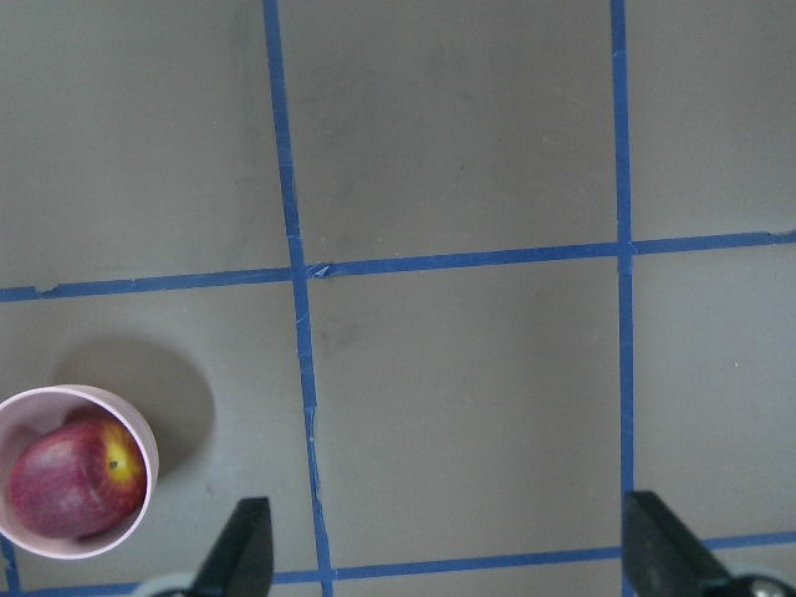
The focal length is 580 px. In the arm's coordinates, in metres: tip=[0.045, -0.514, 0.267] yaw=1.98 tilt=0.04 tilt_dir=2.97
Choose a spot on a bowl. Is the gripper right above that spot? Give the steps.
Bowl: at (31, 413)
Going straight down, the gripper lands at: (412, 354)
Error right in the picture: about -0.269 m
Error up in the picture: about -0.034 m
Picture right, in the arm's axes = (cos(yaw), sin(yaw)) = (cos(1.98), sin(1.98)) = (-0.398, 0.917)
Picture up, in the arm's axes = (-sin(yaw), cos(yaw)) = (-0.917, -0.398)
Move = error right * picture right + error up * picture up = -0.269 * (-0.398, 0.917) + (-0.034) * (-0.917, -0.398) = (0.138, -0.233) m
New position = tip + move = (0.045, -0.514) + (0.138, -0.233) = (0.183, -0.747) m
Distance to move = sqrt(0.138^2 + (-0.233)^2) = 0.271 m
Lined up (within 0.02 m)? 0.271 >= 0.02, so no
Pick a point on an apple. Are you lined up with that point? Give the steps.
Apple: at (78, 479)
Going straight down, the gripper lands at: (412, 354)
Error right in the picture: about -0.211 m
Error up in the picture: about -0.064 m
Picture right, in the arm's axes = (cos(yaw), sin(yaw)) = (cos(1.98), sin(1.98)) = (-0.398, 0.917)
Picture up, in the arm's axes = (-sin(yaw), cos(yaw)) = (-0.917, -0.398)
Move = error right * picture right + error up * picture up = -0.211 * (-0.398, 0.917) + (-0.064) * (-0.917, -0.398) = (0.143, -0.168) m
New position = tip + move = (0.045, -0.514) + (0.143, -0.168) = (0.188, -0.682) m
Distance to move = sqrt(0.143^2 + (-0.168)^2) = 0.221 m
Lined up (within 0.02 m)? 0.221 >= 0.02, so no
